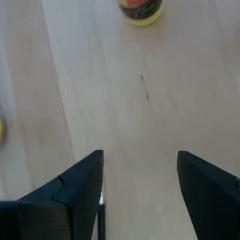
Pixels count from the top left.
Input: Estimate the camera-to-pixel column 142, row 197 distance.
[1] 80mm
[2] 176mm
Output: [2]
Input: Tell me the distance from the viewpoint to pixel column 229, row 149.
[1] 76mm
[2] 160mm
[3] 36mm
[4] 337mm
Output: [2]
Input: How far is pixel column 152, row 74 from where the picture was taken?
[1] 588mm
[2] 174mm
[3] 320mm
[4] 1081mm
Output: [2]
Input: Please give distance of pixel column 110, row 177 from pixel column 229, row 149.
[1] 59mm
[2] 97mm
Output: [2]
